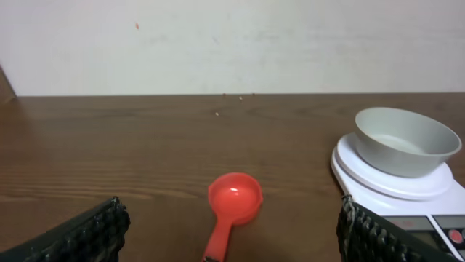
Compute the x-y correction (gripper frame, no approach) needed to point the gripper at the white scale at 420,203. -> right 22.1cm; down 12.6cm
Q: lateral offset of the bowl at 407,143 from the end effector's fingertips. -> right 26.0cm
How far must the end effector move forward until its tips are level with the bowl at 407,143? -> around 23.7cm
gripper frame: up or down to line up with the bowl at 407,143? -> down
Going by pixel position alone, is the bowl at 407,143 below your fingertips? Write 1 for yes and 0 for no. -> 0
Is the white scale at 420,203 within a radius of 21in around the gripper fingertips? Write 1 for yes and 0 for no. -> 1
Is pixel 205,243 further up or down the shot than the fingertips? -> down
